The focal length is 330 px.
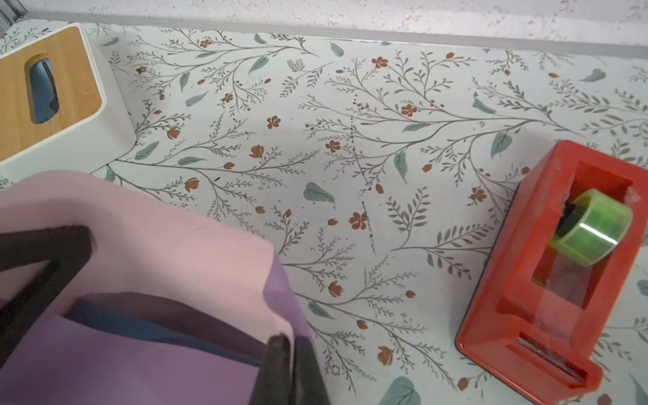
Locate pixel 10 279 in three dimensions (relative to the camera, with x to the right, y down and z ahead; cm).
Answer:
(-11.0, 2.5, 10.6)

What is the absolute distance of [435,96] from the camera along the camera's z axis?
0.361 metres

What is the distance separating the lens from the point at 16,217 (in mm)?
106

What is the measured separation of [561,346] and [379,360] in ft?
0.365

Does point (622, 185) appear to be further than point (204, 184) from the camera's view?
No

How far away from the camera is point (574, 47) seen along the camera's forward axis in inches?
15.86

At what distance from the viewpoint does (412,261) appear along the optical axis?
0.286 meters

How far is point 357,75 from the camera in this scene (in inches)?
14.98

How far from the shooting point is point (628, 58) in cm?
37.1

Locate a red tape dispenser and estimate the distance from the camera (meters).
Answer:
[554,275], 0.214 meters

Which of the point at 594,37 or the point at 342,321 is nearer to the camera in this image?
the point at 342,321

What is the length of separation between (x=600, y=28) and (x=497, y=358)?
0.395m

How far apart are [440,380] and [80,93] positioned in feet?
1.334

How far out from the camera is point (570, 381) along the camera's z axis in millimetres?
197

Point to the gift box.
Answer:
[150,329]

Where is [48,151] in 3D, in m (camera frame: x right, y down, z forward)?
(-0.270, -0.047, 0.288)

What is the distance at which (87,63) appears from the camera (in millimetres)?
328

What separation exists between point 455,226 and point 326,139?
14.4 cm
